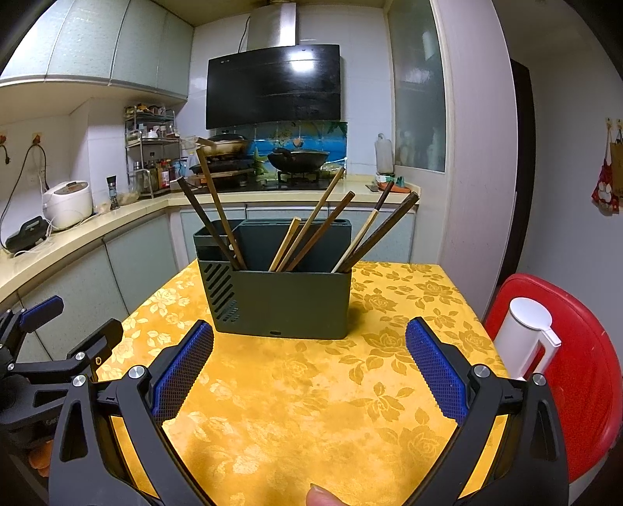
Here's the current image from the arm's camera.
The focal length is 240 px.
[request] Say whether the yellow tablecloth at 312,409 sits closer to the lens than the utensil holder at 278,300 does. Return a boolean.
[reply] true
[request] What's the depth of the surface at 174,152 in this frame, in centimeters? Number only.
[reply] 138.3
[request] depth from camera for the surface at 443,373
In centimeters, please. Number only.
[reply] 6.5
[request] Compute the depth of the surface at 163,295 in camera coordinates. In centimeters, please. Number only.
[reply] 44.1
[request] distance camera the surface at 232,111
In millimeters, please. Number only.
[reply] 1218
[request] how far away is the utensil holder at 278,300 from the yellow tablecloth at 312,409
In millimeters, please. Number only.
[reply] 149
